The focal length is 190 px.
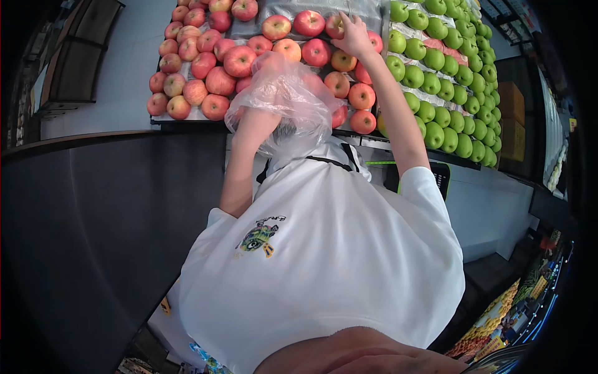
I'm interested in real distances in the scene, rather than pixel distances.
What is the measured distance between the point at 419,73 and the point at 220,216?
2.180 feet

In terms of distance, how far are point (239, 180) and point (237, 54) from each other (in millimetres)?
308

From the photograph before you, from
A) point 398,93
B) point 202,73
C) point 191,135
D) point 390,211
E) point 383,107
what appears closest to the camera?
point 390,211

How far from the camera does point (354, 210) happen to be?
296 millimetres

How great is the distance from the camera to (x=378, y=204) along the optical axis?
0.985ft

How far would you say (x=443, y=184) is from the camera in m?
1.142

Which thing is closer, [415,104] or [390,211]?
[390,211]

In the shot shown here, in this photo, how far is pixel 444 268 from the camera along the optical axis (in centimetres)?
16.6

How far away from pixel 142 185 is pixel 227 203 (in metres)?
0.460

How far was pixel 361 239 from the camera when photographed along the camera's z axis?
0.237 m

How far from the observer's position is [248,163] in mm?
364

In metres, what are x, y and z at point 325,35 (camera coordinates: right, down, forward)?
(0.104, -0.411, 0.445)

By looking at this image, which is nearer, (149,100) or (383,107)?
(383,107)

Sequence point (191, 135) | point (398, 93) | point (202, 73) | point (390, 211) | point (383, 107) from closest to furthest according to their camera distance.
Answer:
point (390, 211), point (398, 93), point (383, 107), point (202, 73), point (191, 135)

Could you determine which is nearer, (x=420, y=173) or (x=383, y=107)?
(x=420, y=173)

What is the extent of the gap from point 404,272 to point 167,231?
2.995ft

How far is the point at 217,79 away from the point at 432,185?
55.8 cm

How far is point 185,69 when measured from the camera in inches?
20.19

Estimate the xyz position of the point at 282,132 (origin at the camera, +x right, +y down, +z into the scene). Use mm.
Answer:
(-17, -103, 451)

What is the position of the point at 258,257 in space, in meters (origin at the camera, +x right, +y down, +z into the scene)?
(-0.039, 0.104, 0.225)

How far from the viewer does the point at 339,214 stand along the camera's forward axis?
0.949 feet

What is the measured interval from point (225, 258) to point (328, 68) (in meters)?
0.546

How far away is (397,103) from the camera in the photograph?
327 mm
